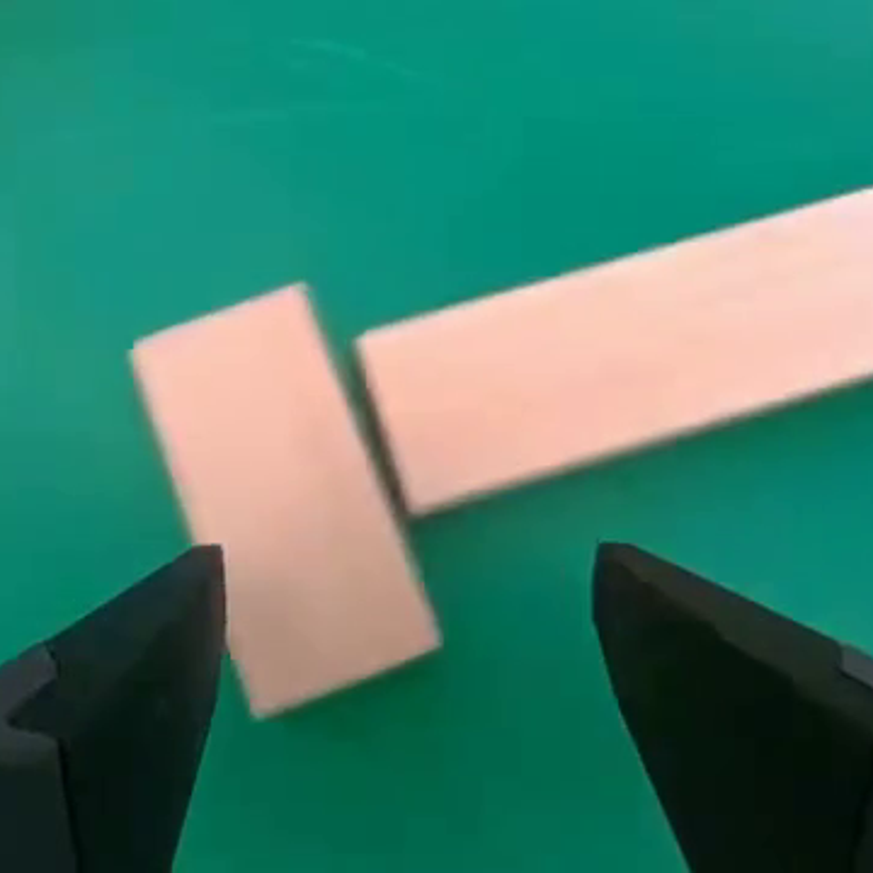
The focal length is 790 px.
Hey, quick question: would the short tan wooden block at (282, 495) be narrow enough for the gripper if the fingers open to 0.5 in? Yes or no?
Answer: No.
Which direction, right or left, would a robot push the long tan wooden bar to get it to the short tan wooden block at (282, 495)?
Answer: left
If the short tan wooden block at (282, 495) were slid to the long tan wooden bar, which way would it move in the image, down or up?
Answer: up
